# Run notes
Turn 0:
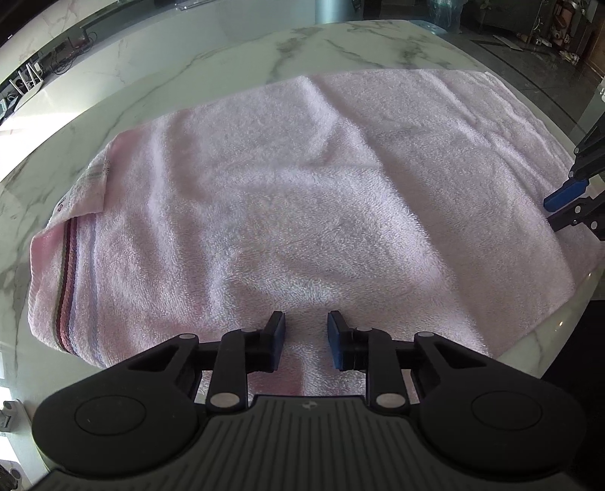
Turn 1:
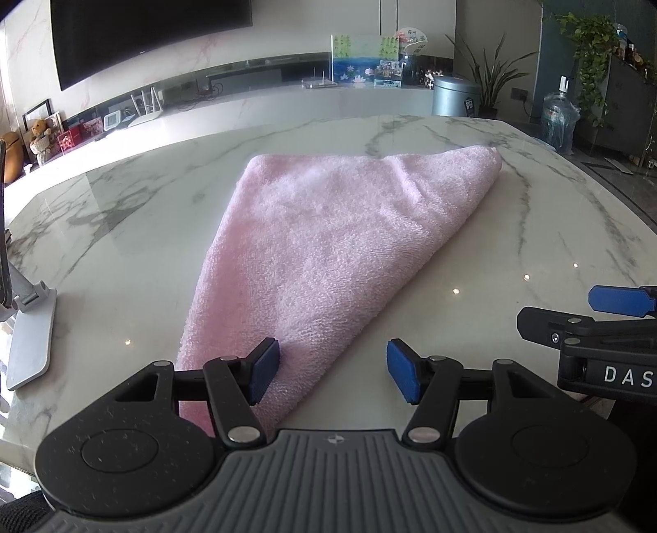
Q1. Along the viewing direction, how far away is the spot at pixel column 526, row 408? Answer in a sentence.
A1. The estimated depth of the spot at pixel column 526, row 408 from the camera is 6cm.

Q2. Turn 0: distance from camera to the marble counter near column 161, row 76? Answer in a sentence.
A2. The image puts the marble counter near column 161, row 76 at a depth of 30cm.

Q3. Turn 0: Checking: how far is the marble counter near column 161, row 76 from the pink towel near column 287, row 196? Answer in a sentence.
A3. Measured point to point, the marble counter near column 161, row 76 and the pink towel near column 287, row 196 are 30cm apart.

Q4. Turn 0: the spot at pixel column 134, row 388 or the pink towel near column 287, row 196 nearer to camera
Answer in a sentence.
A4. Between the pink towel near column 287, row 196 and the spot at pixel column 134, row 388, the nearer to the camera turns out to be the spot at pixel column 134, row 388.

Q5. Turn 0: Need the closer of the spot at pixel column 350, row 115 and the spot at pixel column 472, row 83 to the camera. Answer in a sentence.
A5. For the spot at pixel column 350, row 115 versus the spot at pixel column 472, row 83, closer to the camera is the spot at pixel column 350, row 115.

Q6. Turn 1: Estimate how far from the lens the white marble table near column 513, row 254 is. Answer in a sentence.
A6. Looking through the camera, the white marble table near column 513, row 254 is about 23cm away.

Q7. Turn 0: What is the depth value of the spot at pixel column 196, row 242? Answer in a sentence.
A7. Seen from the camera, the spot at pixel column 196, row 242 lies at a depth of 18cm.

